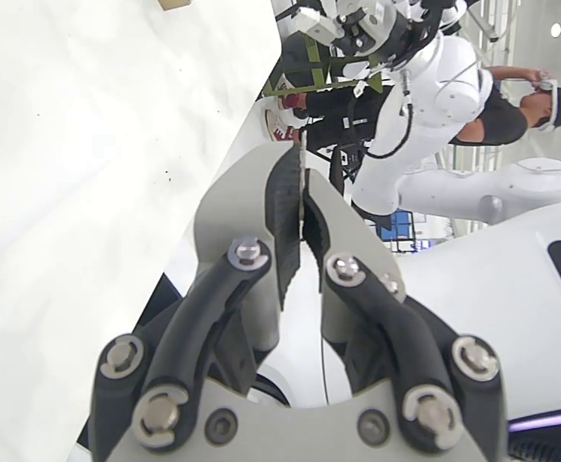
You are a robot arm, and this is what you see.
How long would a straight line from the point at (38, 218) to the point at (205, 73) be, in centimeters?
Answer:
about 29.5cm
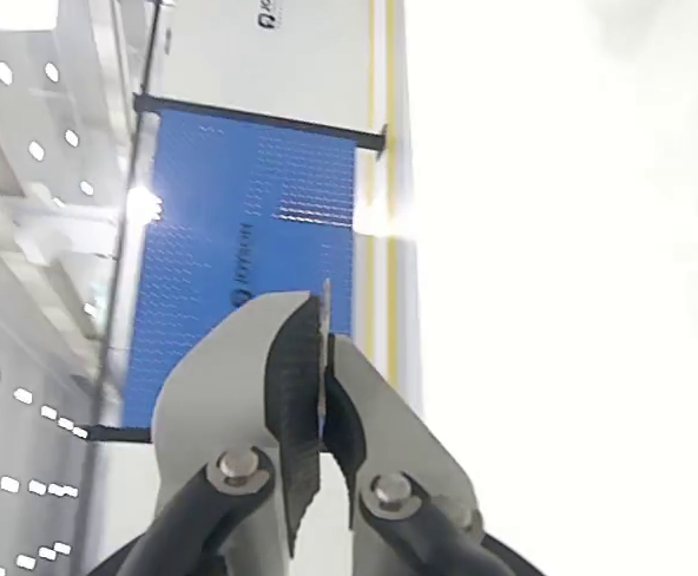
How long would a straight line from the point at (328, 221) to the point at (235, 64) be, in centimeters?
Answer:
about 84.5cm
